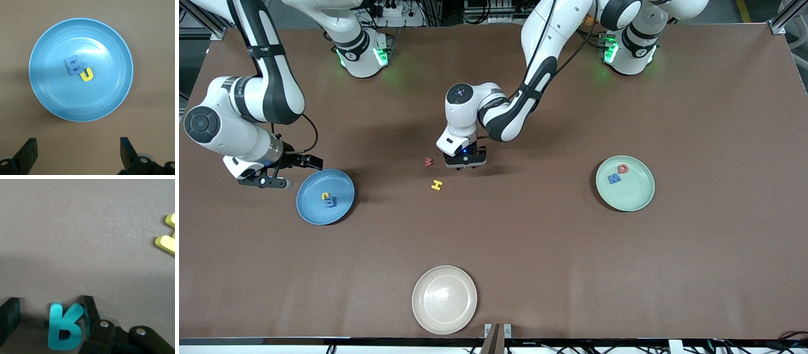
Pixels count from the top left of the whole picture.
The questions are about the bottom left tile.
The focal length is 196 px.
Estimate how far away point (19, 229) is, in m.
0.152
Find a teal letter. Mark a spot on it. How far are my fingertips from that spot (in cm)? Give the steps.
Where the fingertips would meet: at (49, 311), depth ~ 16.4 cm
Teal letter: at (64, 326), depth ~ 14.1 cm
Forward = object depth - fingertip depth = 14.1 - 16.4 = -2.3 cm
Right of the fingertips ~ 1.2 cm
Down from the fingertips ~ 0.2 cm
Distance = sqrt(forward**2 + right**2 + down**2) = sqrt((-2.3)**2 + 1.2**2 + 0.2**2) = 2.6 cm
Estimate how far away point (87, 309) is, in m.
0.135
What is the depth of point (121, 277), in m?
0.156
